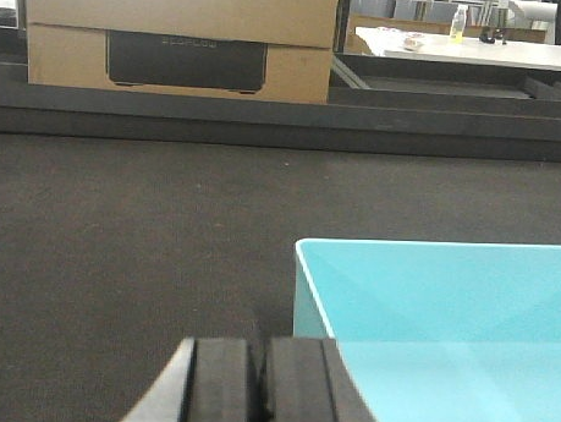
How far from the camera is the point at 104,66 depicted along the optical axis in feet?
2.916

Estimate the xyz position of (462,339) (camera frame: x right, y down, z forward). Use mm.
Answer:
(163, 116, 559)

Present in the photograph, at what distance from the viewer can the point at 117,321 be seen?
52.4cm

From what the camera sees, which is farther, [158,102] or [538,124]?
[538,124]

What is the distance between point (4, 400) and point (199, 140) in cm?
58.2

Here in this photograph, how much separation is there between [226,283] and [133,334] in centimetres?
11.8

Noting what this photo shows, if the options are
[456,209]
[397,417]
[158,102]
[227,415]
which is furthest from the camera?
[158,102]

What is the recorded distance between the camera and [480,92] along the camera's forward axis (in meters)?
1.917

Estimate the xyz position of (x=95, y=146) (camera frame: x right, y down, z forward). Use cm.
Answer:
(-27.6, -9.7, 89.2)

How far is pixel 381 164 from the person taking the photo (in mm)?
968

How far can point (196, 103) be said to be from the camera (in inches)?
36.06

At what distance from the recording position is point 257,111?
939 mm

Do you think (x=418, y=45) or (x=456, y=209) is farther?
(x=418, y=45)

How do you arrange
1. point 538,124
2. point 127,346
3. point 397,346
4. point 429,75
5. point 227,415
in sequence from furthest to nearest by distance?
point 429,75, point 538,124, point 397,346, point 127,346, point 227,415

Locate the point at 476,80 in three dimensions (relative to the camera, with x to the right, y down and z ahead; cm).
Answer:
(63.1, -42.4, 200.8)

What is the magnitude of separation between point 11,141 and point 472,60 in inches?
67.49

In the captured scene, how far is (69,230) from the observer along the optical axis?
656 millimetres

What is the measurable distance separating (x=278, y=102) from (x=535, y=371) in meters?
0.551

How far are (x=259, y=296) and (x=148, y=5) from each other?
50.6 cm

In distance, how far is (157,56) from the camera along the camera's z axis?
0.900 m

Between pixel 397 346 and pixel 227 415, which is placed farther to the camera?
pixel 397 346

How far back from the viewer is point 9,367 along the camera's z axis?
0.458 metres

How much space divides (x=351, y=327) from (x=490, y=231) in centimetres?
33.5
